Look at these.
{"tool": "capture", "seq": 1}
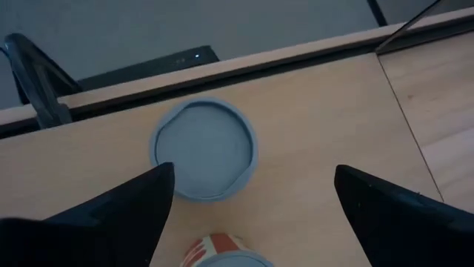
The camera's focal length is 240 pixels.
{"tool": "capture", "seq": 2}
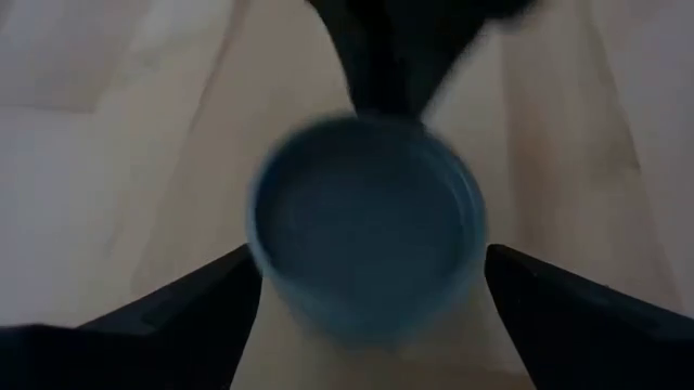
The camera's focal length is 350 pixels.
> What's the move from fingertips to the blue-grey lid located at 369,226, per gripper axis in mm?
5 millimetres to the left / 14 millimetres up / 6 millimetres back
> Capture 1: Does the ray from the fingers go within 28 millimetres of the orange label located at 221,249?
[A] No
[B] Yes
[A] No
